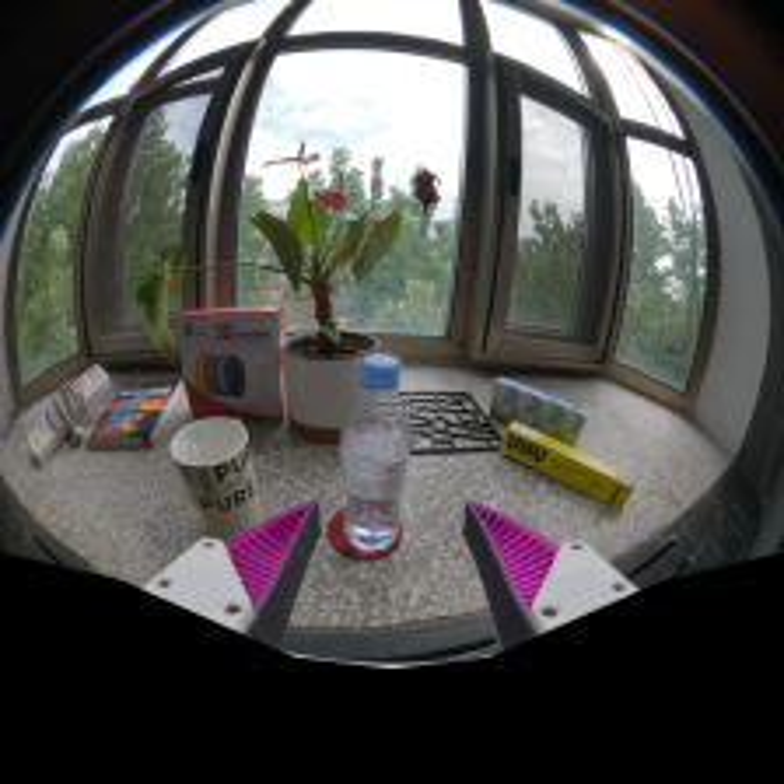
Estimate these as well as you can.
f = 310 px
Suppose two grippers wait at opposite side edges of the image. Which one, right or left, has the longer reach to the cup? right
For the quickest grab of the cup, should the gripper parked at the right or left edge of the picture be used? left
